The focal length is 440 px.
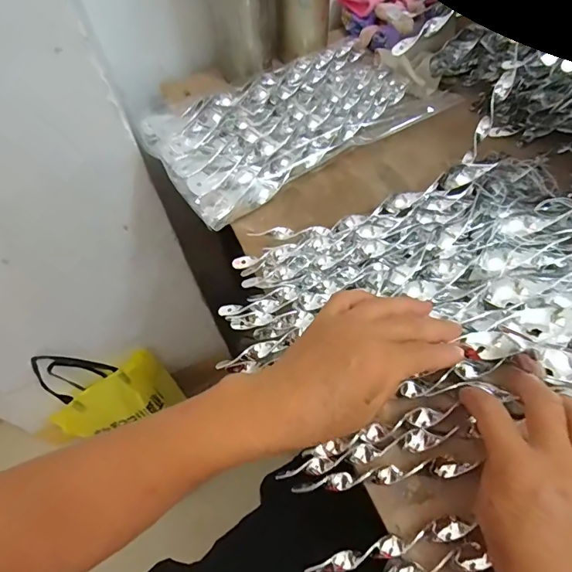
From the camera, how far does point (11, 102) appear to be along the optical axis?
14.15 inches

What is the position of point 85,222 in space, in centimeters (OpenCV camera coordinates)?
(-25.1, -8.0, 54.8)

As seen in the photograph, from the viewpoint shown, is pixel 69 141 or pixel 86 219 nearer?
pixel 69 141

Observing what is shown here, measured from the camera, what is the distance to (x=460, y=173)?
16.77 inches

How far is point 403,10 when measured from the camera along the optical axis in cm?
55.7

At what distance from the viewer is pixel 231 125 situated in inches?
18.36

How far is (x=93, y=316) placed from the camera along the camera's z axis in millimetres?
729

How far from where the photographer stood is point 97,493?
0.24 m

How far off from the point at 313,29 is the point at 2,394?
0.81m

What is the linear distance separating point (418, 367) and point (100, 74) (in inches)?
16.20

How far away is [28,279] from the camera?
0.60 metres

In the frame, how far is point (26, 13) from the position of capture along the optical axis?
1.085 ft

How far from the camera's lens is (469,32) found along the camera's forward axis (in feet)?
1.70

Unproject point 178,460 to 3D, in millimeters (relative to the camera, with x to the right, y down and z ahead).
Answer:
(-61, 99, 248)

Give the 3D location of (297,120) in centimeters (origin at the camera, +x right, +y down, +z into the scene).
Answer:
(1.2, -18.1, 47.8)

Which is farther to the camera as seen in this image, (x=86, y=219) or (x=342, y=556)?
(x=86, y=219)

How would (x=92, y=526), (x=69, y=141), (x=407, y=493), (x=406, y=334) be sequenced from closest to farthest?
1. (x=92, y=526)
2. (x=406, y=334)
3. (x=407, y=493)
4. (x=69, y=141)

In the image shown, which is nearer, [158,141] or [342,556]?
[342,556]

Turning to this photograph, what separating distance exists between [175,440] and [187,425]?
11 millimetres

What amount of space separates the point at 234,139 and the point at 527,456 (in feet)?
1.21

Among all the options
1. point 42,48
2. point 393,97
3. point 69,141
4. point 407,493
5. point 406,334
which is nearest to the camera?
point 406,334

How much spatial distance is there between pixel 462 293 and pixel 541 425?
10.4 centimetres

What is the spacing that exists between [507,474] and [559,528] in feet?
0.11
